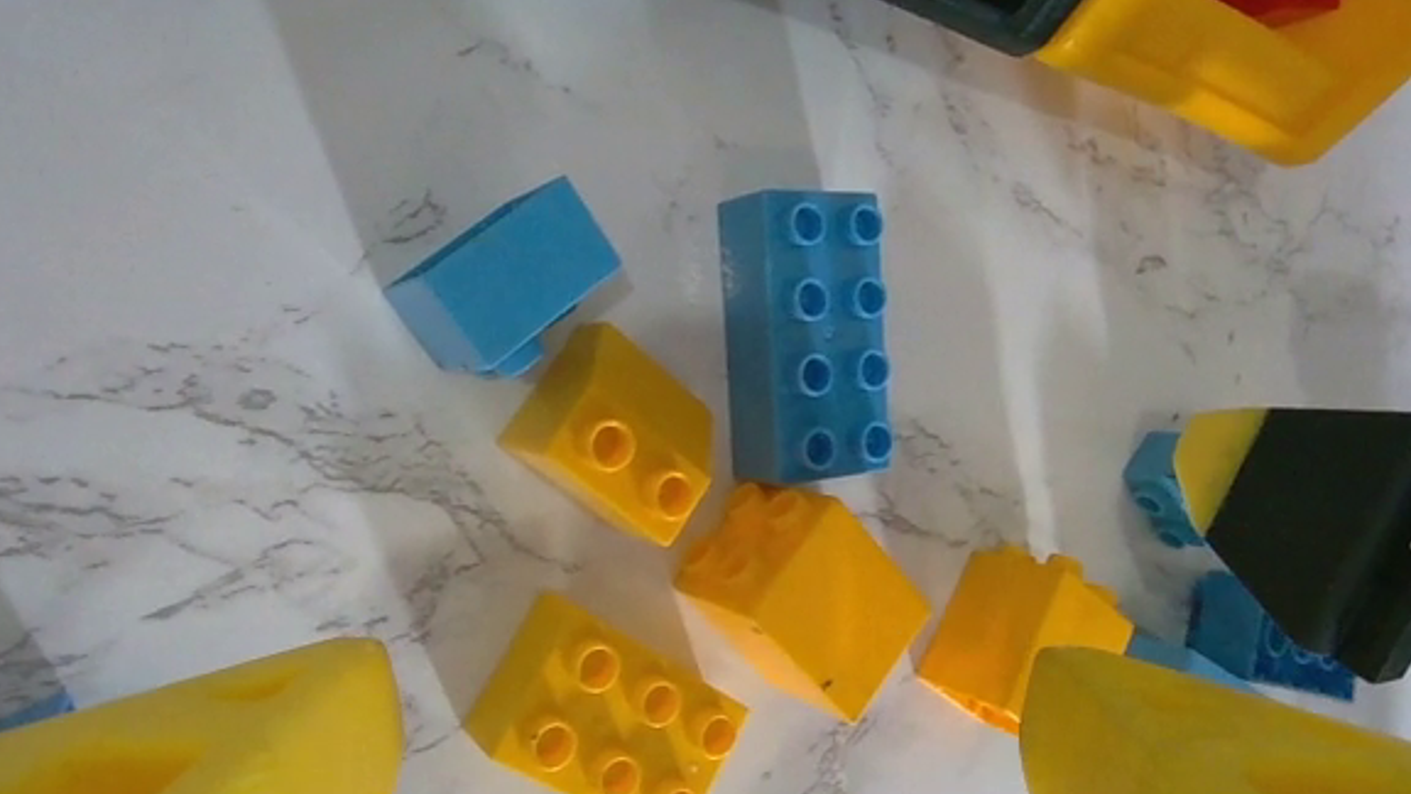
Query: Would a 2 centimetres gap between the fingers be wide enough for the blue brick near <799, 251>? True or false?
Result: false
Query: Moving the yellow container near <1284, 91> toward the blue brick near <799, 251>: is that a move to the left or to the right in this view?
Result: left
Query: To reach the blue brick near <799, 251> in this image, which way should the yellow container near <1284, 91> go vertically?
Result: down
